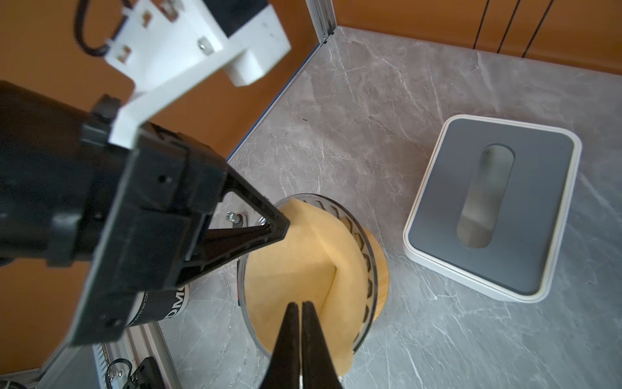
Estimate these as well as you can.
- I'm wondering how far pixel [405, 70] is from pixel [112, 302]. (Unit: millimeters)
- 485 millimeters
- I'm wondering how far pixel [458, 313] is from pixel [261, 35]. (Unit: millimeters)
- 324 millimeters
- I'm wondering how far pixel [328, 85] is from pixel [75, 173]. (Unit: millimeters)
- 463 millimeters
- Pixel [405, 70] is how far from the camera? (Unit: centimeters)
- 40.8 centimeters
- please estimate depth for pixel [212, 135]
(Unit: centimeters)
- 50.3 centimeters
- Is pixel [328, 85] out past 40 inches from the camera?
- no
